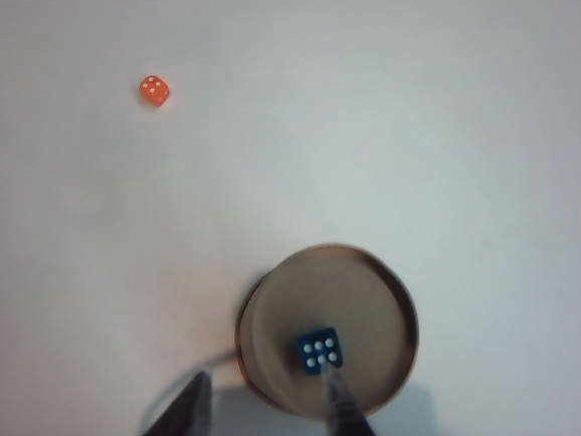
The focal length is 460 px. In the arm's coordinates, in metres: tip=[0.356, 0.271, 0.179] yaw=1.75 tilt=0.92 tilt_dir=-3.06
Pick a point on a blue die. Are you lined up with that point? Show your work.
Blue die: pixel (318, 348)
Going straight down, the gripper lands at: (264, 370)
Error right in the picture ≈ 0.015 m
Error up in the picture ≈ 0.005 m
Picture right, in the arm's axes = (cos(yaw), sin(yaw)) = (cos(1.75), sin(1.75)) = (-0.178, 0.984)
Picture up, in the arm's axes = (-sin(yaw), cos(yaw)) = (-0.984, -0.178)
Move = error right * picture right + error up * picture up = 0.015 * (-0.178, 0.984) + 0.005 * (-0.984, -0.178) = (-0.008, 0.014) m
Goal = tip + move = (0.356, 0.271) + (-0.008, 0.014) = (0.348, 0.285) m
Distance to move = sqrt((-0.008)^2 + 0.014^2) = 0.016 m
Lined up (within 0.02 m)? 0.016 < 0.02, so yes
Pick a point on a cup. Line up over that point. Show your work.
Cup: pixel (371, 306)
Going straight down, the gripper lands at: (264, 370)
Error right in the picture ≈ 0.033 m
Error up in the picture ≈ 0.018 m
Picture right, in the arm's axes = (cos(yaw), sin(yaw)) = (cos(1.75), sin(1.75)) = (-0.178, 0.984)
Picture up, in the arm's axes = (-sin(yaw), cos(yaw)) = (-0.984, -0.178)
Move = error right * picture right + error up * picture up = 0.033 * (-0.178, 0.984) + 0.018 * (-0.984, -0.178) = (-0.024, 0.029) m
Goal = tip + move = (0.356, 0.271) + (-0.024, 0.029) = (0.332, 0.300) m
Distance to move = sqrt((-0.024)^2 + 0.029^2) = 0.038 m
Already lined up (within 0.02 m)? 0.038 >= 0.02, so no
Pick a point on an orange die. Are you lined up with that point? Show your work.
Orange die: pixel (154, 90)
Going straight down, the gripper lands at: (264, 370)
Error right in the picture ≈ -0.066 m
Error up in the picture ≈ 0.140 m
Picture right, in the arm's axes = (cos(yaw), sin(yaw)) = (cos(1.75), sin(1.75)) = (-0.178, 0.984)
Picture up, in the arm's axes = (-sin(yaw), cos(yaw)) = (-0.984, -0.178)
Move = error right * picture right + error up * picture up = -0.066 * (-0.178, 0.984) + 0.140 * (-0.984, -0.178) = (-0.126, -0.090) m
Goal = tip + move = (0.356, 0.271) + (-0.126, -0.090) = (0.230, 0.181) m
Distance to move = sqrt((-0.126)^2 + (-0.090)^2) = 0.155 m
Lined up (within 0.02 m)? 0.155 >= 0.02, so no
